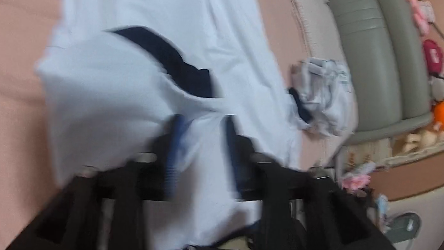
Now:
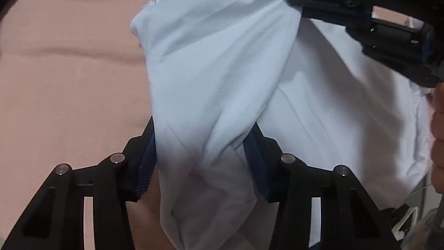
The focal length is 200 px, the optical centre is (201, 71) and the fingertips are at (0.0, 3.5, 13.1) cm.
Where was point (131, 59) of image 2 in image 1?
[28, 99]
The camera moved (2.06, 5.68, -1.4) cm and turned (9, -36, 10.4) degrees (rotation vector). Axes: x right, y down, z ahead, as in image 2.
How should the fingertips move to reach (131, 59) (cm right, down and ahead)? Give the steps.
Same point in image 1: (28, 99)
Lens distortion: too large to triangulate
Depth ≈ 14.1 cm
Right of the camera ≈ -5.1 cm
Down from the camera ≈ -0.9 cm
From the fingertips = (right, down, depth) - fingertips = (-5.1, -0.9, 14.1) - (0.0, 3.5, 13.1) = (-5.1, -4.4, 1.0) cm
Would closing now pinch that exact spot? no
